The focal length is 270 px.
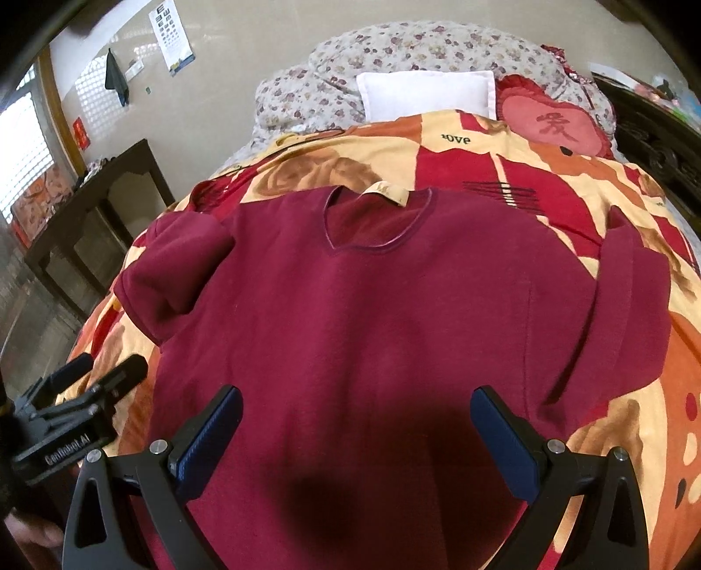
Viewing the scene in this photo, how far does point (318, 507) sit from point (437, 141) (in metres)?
0.510

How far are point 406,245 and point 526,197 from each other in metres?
0.240

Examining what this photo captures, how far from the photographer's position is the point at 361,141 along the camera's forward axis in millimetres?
367

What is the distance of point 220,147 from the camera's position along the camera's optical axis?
1.132m

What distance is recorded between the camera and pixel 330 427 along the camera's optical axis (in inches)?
6.11

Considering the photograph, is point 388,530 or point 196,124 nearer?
point 388,530

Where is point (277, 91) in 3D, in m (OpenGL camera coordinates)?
(-0.254, 0.743, -0.668)

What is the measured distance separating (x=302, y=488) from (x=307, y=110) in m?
0.945

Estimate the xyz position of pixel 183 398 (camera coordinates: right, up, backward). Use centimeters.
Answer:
(-14.4, -7.5, -19.1)

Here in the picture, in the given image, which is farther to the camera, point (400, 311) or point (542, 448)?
point (400, 311)

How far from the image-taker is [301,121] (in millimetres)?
722

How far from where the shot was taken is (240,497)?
0.142 metres

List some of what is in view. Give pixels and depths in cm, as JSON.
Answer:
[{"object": "pillow", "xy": [427, 94], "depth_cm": 55.7}]

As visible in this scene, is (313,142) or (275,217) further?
(313,142)

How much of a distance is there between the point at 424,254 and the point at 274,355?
13.6 centimetres

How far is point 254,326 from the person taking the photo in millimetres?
205

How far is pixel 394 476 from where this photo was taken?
13.3 centimetres

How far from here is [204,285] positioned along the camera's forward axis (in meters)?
0.243
